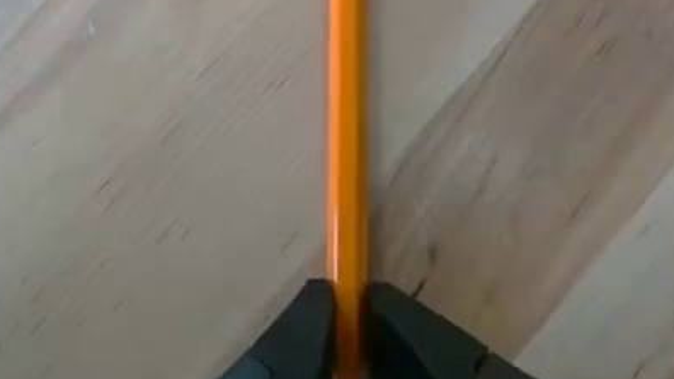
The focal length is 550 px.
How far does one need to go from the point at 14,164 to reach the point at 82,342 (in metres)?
0.04

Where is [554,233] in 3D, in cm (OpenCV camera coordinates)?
(4.4, 0.9, 11.3)

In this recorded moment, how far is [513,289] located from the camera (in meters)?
0.11

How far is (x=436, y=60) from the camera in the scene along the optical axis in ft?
0.38

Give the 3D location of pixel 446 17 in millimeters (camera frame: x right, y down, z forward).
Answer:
(23, -35, 117)

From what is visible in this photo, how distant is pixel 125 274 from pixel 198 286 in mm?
15

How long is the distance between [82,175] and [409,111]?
0.07 m

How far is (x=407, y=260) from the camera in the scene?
0.365 ft

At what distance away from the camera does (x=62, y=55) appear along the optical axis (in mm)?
112

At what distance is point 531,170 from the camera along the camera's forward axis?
11.5cm

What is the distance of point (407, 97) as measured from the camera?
0.377 feet

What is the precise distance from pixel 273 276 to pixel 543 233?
0.06 m

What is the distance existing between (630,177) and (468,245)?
0.119ft

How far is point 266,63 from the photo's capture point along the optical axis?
114mm

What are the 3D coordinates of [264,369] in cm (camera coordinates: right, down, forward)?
(-0.9, 2.3, 6.8)

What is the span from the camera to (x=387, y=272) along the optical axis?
11.1 centimetres

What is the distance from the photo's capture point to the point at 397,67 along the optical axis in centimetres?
11.6

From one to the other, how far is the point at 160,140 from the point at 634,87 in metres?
0.10
